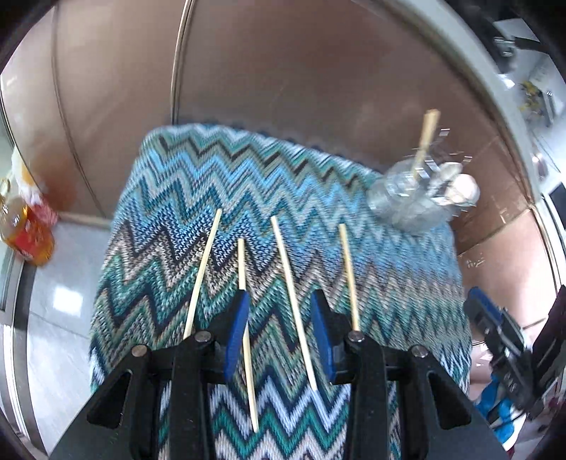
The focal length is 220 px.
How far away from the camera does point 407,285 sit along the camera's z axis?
0.923ft

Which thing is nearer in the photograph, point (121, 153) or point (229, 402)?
point (229, 402)

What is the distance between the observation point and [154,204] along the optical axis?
197 mm

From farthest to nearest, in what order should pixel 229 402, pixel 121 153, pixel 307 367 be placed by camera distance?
1. pixel 121 153
2. pixel 307 367
3. pixel 229 402

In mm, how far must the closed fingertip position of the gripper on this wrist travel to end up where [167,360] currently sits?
78

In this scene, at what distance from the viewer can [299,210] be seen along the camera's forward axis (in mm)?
271

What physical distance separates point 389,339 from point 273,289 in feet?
0.55

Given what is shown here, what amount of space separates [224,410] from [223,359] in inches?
5.31

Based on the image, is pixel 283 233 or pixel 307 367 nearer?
pixel 307 367

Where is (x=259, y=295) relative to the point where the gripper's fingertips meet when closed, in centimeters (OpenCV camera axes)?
(-2.0, 2.1, 7.6)

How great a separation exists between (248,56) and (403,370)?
327 mm

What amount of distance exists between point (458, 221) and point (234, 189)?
71.2 cm

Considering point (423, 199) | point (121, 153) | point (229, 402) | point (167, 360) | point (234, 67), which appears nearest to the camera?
point (167, 360)

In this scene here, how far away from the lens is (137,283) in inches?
6.39

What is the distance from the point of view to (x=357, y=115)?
282 millimetres

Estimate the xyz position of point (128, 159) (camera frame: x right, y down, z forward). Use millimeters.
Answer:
(-304, -158, 338)

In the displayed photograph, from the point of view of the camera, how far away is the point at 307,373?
0.18 metres

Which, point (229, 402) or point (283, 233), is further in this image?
point (283, 233)

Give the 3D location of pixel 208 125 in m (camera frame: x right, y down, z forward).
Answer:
(-0.110, -0.172, 0.287)

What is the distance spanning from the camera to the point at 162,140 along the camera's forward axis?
242 millimetres

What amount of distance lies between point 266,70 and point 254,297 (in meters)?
0.28

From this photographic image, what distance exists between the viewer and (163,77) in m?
0.21

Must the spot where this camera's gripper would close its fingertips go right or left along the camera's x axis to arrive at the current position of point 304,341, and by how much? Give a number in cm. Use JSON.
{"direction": "right", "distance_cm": 2.4}

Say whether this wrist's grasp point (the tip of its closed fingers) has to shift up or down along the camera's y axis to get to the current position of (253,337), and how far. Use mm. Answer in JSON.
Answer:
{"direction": "down", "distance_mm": 57}

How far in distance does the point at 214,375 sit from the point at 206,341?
1.4 centimetres

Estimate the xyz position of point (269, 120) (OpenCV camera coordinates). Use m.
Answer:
(-0.017, -0.180, 0.300)

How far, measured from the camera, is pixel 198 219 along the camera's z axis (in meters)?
0.22
